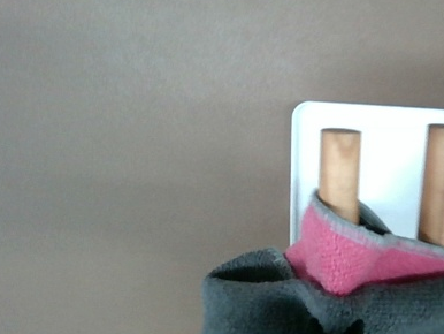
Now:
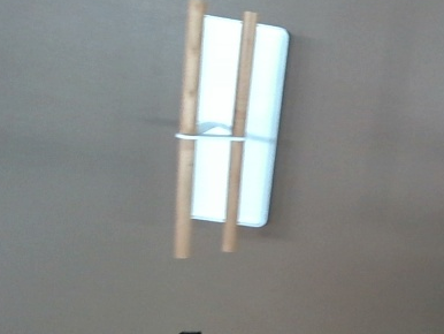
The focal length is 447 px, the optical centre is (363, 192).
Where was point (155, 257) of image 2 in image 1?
out of view
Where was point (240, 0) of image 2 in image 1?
[372, 66]
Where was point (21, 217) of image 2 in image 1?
out of view
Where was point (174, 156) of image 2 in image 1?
hidden
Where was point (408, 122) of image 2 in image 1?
out of view
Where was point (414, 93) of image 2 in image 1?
out of view
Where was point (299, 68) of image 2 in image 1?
out of view
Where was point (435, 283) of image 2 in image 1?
out of view
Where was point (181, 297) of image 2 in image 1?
out of view
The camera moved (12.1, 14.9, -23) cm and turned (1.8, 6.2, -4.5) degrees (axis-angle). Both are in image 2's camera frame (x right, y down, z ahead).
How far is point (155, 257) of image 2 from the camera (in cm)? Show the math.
Same point in image 1: out of view, so can't triangulate
Estimated depth ≈ 56.7 cm
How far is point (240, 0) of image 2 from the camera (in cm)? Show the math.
Same point in image 1: (372, 66)
Lens distortion: small
With the camera's turn undone = (372, 66) rotated by (-1.8, -6.2, 4.5) degrees = (333, 80)
Shift in x = 333 − 240 = 93 px
Pixels from centre = 333 − 363 = -30 px
Depth = (focal length × move right − pixels from centre × move ahead) ÷ shift = (447 × 12.1 − (-30) × (-23)) ÷ 93 = (5408.7 − 690) ÷ 93 = 4718.7 ÷ 93 = 50.7 cm
